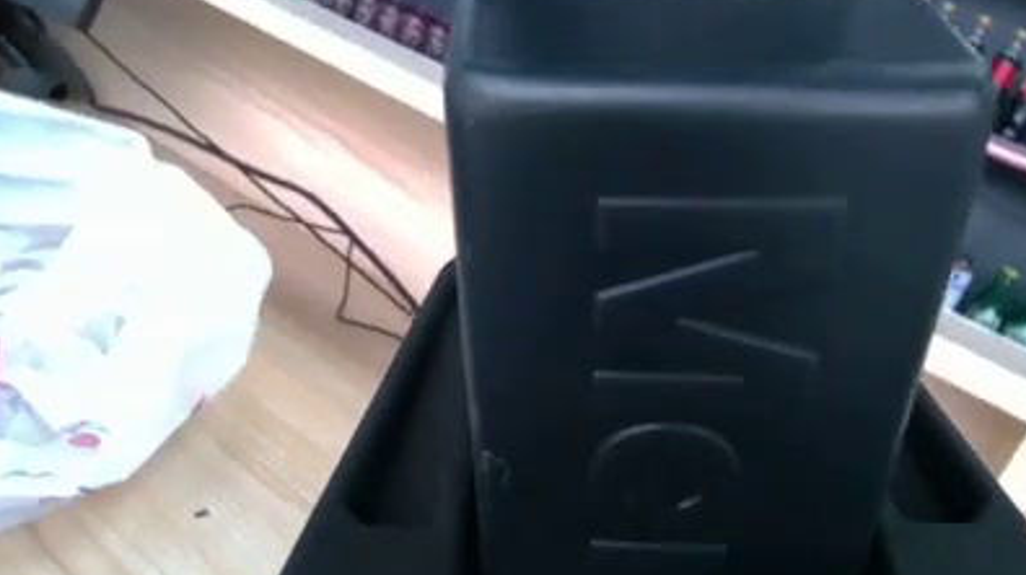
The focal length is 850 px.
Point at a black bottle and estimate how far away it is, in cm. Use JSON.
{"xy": [695, 309], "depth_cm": 6.3}
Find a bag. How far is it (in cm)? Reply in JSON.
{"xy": [11, 278], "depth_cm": 44.9}
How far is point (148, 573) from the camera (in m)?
0.323
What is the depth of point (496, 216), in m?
0.059
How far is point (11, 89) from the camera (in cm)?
75.9
